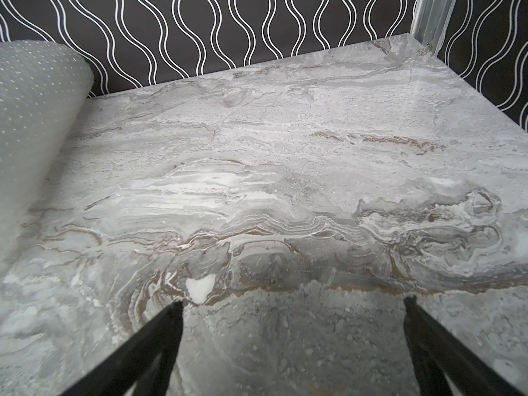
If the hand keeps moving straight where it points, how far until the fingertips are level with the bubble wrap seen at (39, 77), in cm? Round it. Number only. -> 22
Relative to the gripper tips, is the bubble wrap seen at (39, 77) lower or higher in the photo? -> higher
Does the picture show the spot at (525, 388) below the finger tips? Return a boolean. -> true
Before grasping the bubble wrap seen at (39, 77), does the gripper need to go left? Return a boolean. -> true
